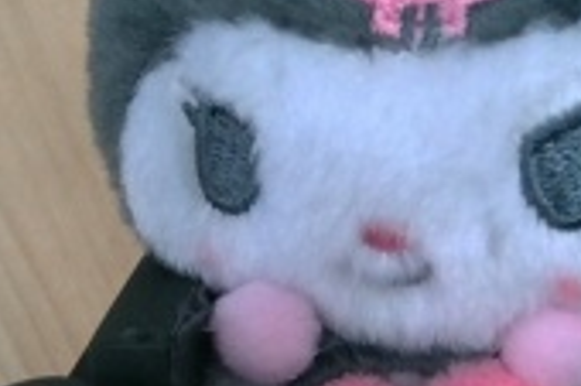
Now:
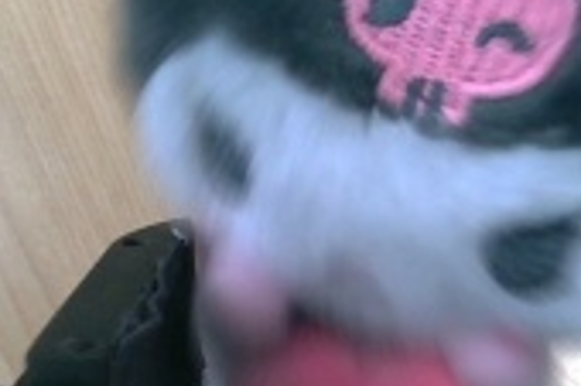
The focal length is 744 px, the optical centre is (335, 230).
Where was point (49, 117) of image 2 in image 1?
[62, 182]
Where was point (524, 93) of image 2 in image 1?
moved
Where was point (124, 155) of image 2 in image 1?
[120, 210]
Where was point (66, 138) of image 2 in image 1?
[75, 197]
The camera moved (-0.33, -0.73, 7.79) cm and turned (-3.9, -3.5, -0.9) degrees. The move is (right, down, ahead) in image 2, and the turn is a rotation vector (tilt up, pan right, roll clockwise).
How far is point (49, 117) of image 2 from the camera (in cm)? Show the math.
In image 1: (62, 182)
Lens distortion: small
Without the rotation = (62, 182) rotated by (3.9, 3.5, 0.9) degrees = (112, 128)
Parallax in x = 112 − 49 = 63 px
Pixels from centre = 112 − 335 = -223 px
Depth = (focal length × move right − pixels from centre × move ahead) / parallax = (744 × (-0.33) − (-223) × 7.79) / 63 = (-245.52 − (-1737.17)) / 63 = 1491.65 / 63 = 23.7 cm
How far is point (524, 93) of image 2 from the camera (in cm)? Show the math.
In image 1: it moved, so can't triangulate
Depth ≈ 7.2 cm
